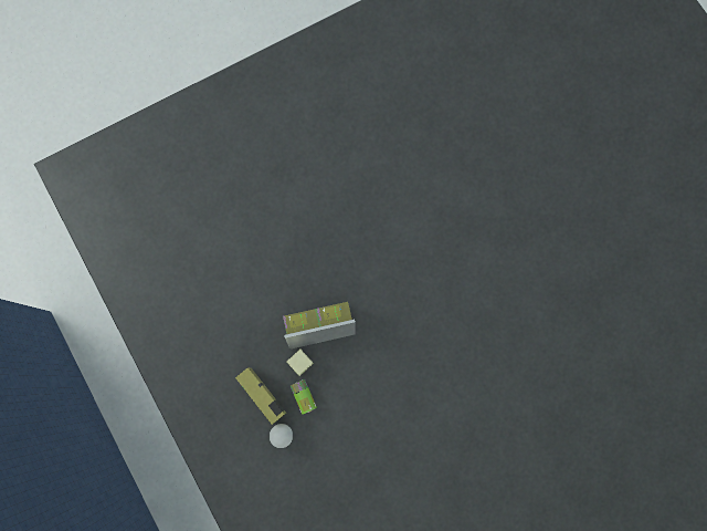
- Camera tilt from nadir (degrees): 11°
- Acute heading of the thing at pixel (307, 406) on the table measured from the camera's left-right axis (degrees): 66°
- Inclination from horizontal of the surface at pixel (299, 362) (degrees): 1°
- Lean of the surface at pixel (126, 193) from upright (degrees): 90°
